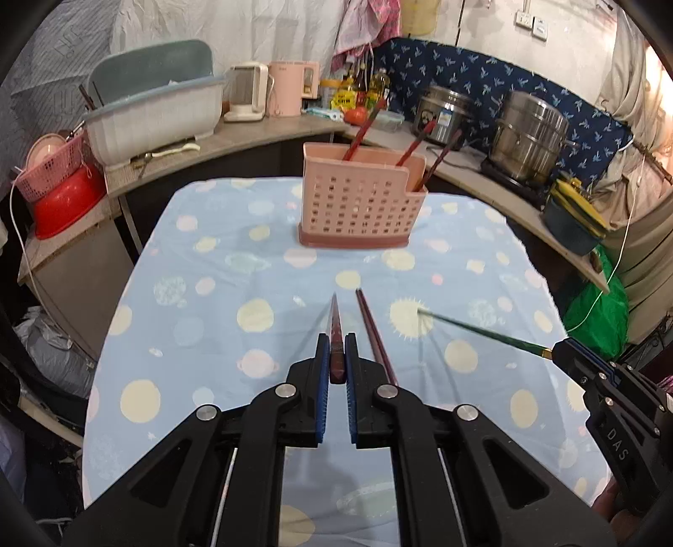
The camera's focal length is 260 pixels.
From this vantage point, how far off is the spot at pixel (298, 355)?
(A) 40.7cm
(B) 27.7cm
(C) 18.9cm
B
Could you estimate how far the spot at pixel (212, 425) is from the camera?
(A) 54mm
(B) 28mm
A
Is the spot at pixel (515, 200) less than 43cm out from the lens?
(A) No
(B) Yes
A
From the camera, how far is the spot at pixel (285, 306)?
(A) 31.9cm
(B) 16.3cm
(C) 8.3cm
A
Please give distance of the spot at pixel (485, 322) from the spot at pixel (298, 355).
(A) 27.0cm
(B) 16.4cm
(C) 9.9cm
A
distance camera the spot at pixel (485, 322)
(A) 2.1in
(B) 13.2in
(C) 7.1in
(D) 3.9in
B
